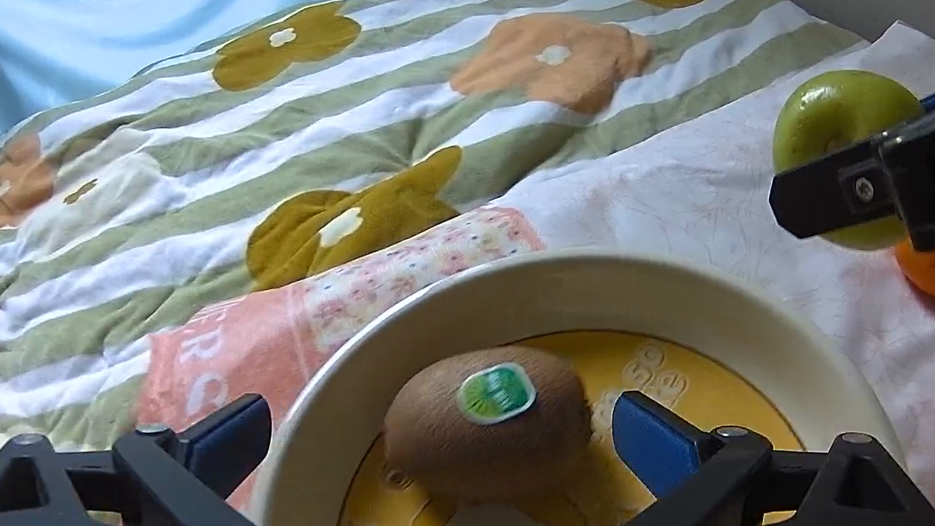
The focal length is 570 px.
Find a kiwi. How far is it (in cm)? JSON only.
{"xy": [488, 431], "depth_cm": 15.5}
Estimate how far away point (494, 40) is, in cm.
80.1
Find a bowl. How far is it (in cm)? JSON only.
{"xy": [606, 286], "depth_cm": 20.1}
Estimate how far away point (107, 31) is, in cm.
111.6
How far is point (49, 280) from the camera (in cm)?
61.7
